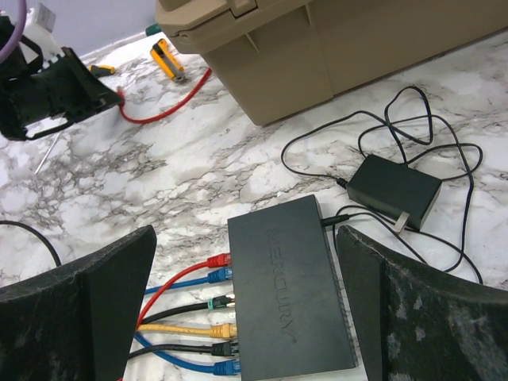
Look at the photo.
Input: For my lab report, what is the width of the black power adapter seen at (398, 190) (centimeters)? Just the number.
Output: 5
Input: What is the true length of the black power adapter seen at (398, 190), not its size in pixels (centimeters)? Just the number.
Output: 7
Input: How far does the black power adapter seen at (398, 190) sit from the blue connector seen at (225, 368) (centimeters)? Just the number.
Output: 23
